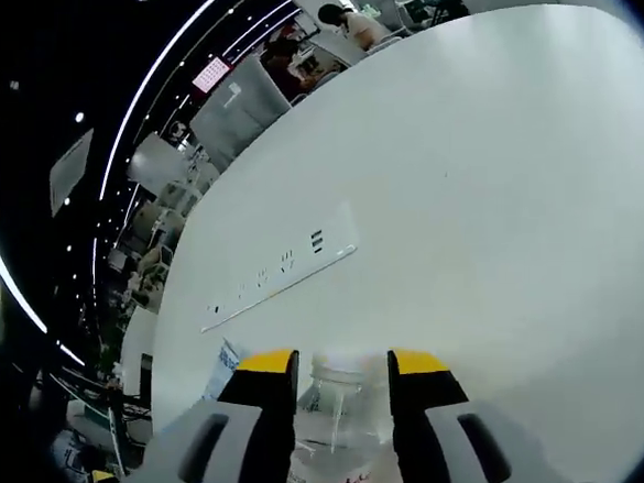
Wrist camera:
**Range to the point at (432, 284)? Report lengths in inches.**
roughly 5.9 in

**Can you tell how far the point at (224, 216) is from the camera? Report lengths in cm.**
roughly 54.1 cm

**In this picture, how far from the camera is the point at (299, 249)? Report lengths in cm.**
roughly 26.7 cm

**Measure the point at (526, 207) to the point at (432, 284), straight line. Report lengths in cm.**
roughly 9.6 cm

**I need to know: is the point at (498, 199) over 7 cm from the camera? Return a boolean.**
true

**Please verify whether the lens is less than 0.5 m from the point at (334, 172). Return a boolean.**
true

